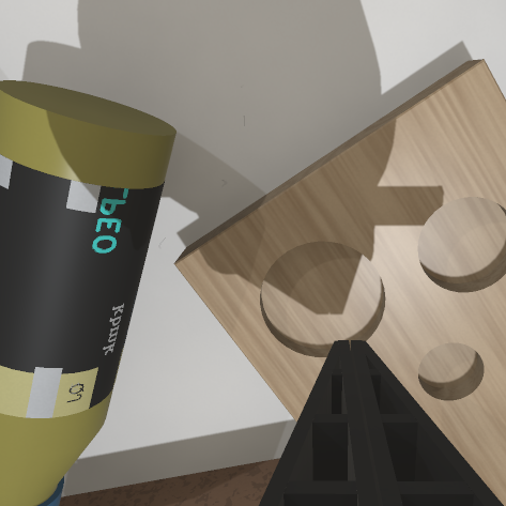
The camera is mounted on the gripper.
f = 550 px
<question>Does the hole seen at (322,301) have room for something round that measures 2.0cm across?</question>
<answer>yes</answer>
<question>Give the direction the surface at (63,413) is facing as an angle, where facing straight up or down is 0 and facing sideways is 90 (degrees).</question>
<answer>40°</answer>
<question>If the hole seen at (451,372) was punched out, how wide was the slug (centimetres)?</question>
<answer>2.2cm</answer>
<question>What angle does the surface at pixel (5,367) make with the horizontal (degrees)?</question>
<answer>2°</answer>
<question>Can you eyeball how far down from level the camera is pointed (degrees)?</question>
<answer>71°</answer>
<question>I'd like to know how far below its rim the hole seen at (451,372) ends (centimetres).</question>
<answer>0.8cm</answer>
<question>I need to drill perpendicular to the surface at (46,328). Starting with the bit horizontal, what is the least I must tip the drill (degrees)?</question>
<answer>72°</answer>
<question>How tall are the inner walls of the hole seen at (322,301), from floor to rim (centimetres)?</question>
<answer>0.6cm</answer>
